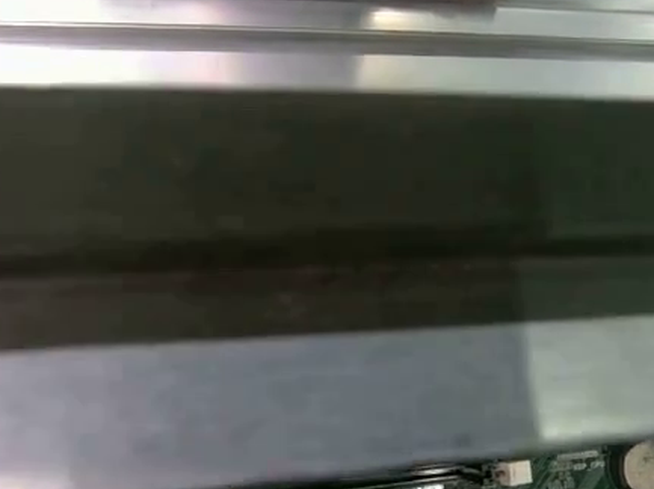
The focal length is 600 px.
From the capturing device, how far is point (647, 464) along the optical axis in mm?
190

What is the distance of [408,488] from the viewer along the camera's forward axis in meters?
0.167

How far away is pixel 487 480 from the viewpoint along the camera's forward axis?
0.169m

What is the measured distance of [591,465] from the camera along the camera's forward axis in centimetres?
19.2
